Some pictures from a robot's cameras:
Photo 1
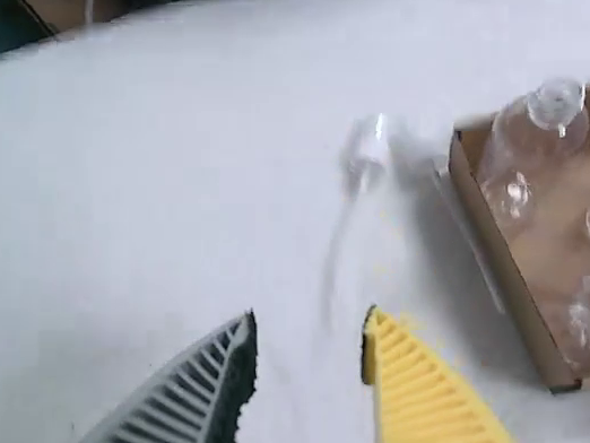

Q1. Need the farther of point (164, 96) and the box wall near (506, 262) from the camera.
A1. Point (164, 96) is the farther one.

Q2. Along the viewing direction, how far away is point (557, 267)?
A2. 307 millimeters from the camera.

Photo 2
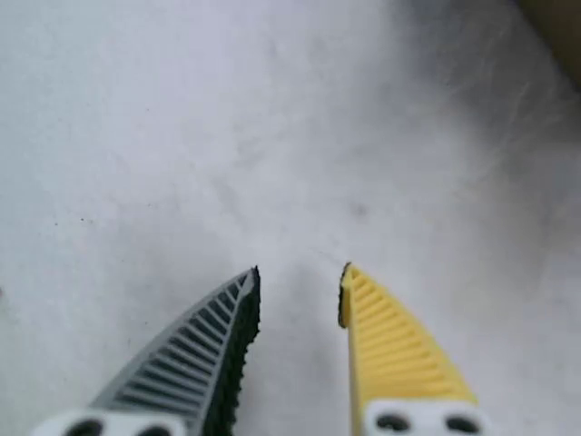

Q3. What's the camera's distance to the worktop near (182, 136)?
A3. Close to 230 millimeters.

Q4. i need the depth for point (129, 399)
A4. Approximately 81 millimeters.

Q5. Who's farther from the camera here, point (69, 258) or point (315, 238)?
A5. Looks like point (69, 258).

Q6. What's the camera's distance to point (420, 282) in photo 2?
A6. Looks like 169 millimeters.

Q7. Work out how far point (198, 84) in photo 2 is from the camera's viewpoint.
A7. Roughly 234 millimeters.

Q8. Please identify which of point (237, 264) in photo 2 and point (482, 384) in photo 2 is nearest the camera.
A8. Closer: point (482, 384) in photo 2

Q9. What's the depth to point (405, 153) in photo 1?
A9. 370 millimeters from the camera.

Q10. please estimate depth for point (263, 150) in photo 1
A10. That's 403 millimeters.

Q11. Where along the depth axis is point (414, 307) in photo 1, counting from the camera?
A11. Roughly 320 millimeters.

